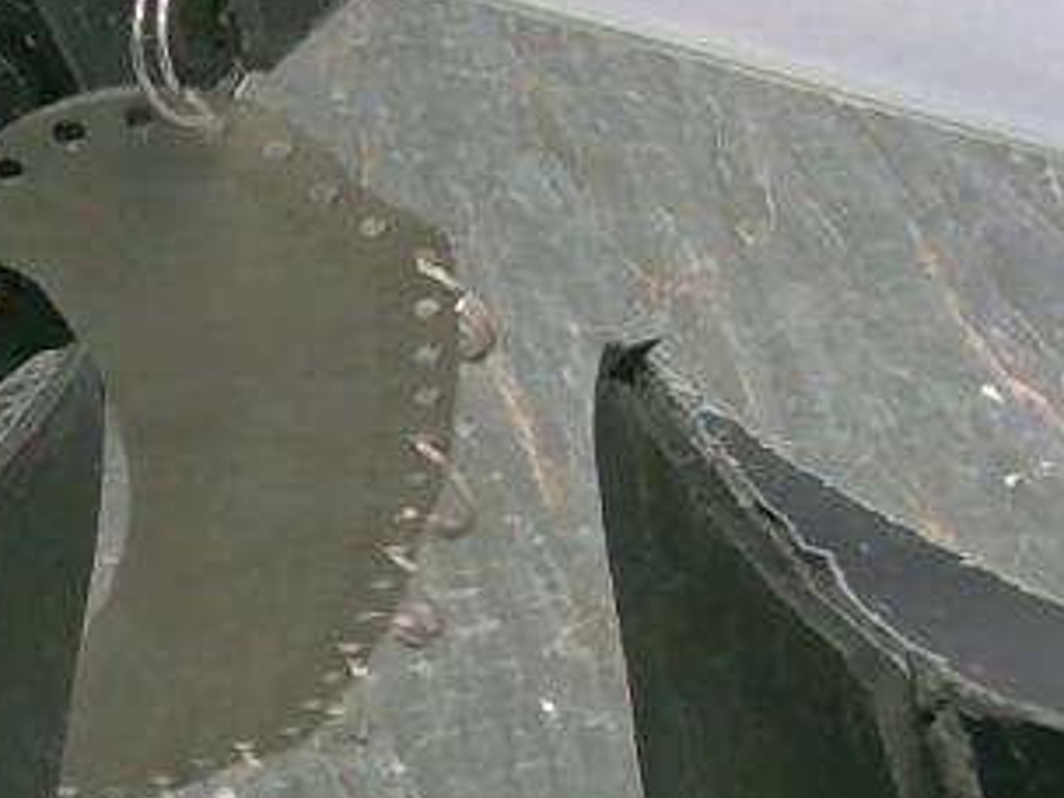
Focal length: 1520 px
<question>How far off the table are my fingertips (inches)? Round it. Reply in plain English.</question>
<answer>The drop is 12 in.</answer>
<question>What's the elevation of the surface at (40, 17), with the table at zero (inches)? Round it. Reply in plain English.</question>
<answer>Its height is 6 in.</answer>
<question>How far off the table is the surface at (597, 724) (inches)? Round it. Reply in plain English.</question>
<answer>Its height is 0 in.</answer>
